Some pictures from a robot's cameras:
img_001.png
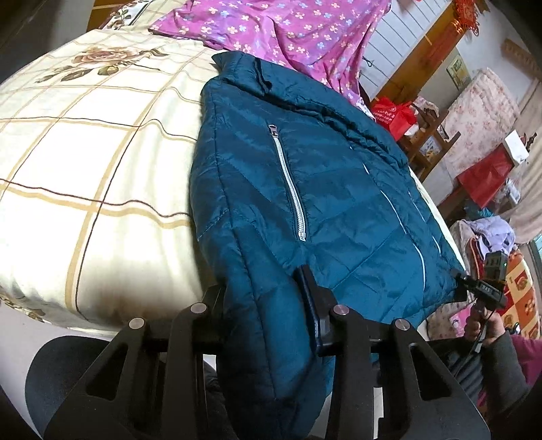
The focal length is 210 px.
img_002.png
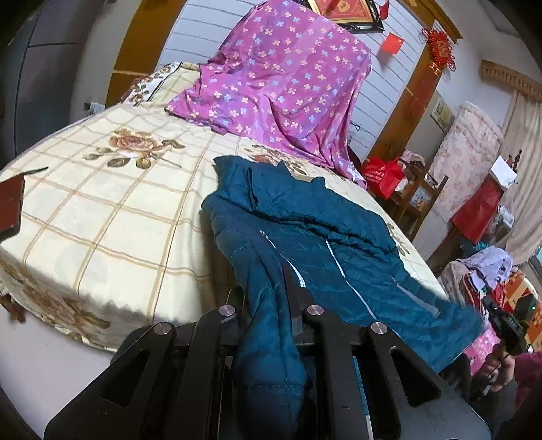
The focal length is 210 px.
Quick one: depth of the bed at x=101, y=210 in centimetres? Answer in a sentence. It's roughly 25.9 cm from the lens.
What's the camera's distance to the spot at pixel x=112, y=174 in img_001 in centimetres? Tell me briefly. Roughly 12.2 cm from the viewpoint.
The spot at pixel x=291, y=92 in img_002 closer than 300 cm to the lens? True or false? True.
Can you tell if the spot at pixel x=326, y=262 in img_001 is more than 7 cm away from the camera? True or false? True.
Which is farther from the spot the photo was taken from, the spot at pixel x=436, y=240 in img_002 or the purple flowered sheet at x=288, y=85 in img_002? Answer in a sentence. I think the spot at pixel x=436, y=240 in img_002.
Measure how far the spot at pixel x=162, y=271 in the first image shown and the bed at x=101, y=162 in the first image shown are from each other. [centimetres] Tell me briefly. Looks like 10.4 cm.
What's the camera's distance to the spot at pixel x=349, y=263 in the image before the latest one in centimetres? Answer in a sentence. The camera is 15.2 cm from the spot at pixel x=349, y=263 in the image before the latest one.
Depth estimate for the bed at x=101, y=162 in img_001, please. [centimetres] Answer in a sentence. Its depth is about 12.1 cm.
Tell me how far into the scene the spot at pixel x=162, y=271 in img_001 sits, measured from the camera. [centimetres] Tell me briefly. Estimated at 10.6 cm.
